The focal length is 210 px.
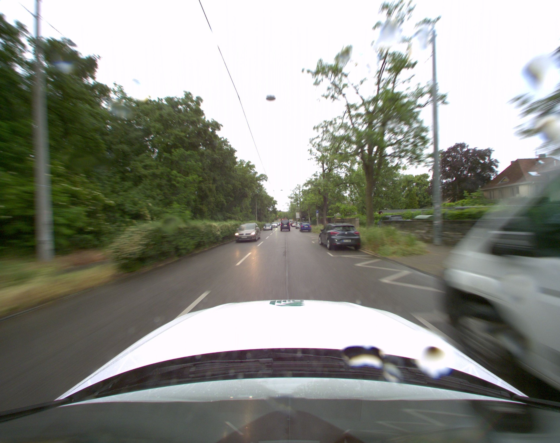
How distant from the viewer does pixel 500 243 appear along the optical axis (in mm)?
1796

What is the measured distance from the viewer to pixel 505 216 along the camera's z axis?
6.74 ft

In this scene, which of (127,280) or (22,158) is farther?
(22,158)

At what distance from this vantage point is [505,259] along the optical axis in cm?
190

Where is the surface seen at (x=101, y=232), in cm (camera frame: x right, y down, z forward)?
(-1184, 80, 1357)

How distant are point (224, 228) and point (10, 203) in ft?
34.5

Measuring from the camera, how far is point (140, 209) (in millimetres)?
15747

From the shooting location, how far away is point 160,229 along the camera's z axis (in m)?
8.30

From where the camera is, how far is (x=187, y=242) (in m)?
10.3

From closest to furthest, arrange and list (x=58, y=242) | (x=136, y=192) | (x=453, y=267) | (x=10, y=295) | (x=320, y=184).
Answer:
(x=453, y=267) → (x=10, y=295) → (x=58, y=242) → (x=136, y=192) → (x=320, y=184)

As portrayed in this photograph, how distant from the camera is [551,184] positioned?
1.61 meters

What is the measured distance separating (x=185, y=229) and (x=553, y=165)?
437 inches

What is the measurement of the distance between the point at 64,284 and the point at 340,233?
10.2m

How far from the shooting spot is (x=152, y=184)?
19491mm

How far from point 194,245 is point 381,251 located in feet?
31.7

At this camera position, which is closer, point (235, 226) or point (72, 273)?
point (72, 273)

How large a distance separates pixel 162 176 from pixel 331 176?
18.8 metres

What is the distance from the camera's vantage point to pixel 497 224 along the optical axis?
2.02m

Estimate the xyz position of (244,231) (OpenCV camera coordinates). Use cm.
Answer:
(-329, 92, 1755)

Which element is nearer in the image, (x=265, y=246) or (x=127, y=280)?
(x=127, y=280)

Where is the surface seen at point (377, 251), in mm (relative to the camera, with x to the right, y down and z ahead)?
(4294, 1410, 9641)

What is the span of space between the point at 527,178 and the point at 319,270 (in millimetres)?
5327

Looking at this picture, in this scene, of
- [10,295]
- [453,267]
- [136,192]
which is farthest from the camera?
[136,192]
